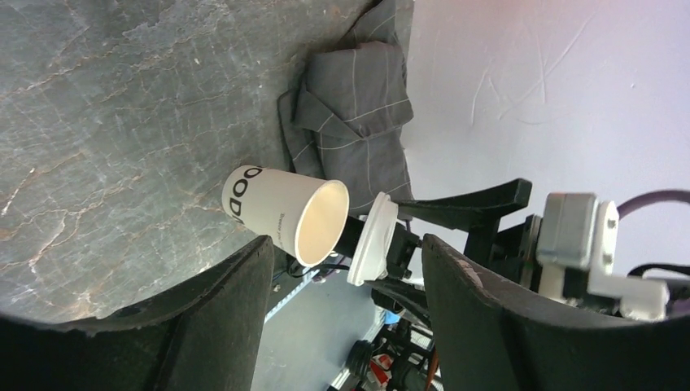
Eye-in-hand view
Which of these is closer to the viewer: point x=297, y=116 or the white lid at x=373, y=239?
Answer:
Closer: the white lid at x=373, y=239
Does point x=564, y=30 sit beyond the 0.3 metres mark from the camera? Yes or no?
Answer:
yes
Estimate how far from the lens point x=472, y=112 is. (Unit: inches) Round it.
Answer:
About 27 inches from the camera.
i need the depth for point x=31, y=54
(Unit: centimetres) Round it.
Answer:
Close to 20 centimetres.
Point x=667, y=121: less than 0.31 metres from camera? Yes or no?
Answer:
no
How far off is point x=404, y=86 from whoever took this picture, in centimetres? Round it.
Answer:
I'd estimate 57 centimetres.
